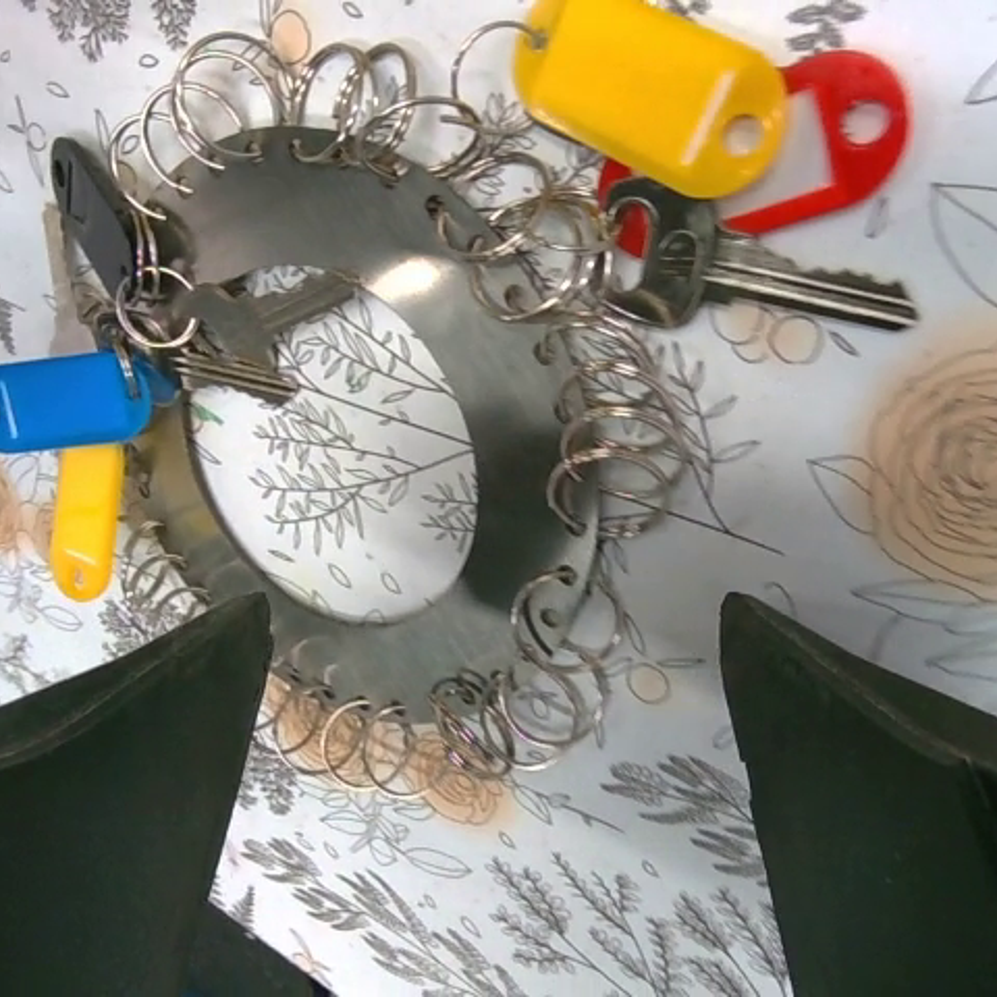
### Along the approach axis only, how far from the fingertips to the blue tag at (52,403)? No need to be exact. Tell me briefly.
The blue tag at (52,403): 64 millimeters.

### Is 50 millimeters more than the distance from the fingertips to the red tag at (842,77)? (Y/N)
N

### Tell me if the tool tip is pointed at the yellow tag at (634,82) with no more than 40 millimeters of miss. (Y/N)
N

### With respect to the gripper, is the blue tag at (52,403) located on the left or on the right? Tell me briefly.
Looks like left.

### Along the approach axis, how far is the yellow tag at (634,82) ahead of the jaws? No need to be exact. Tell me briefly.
Around 51 millimeters to go.

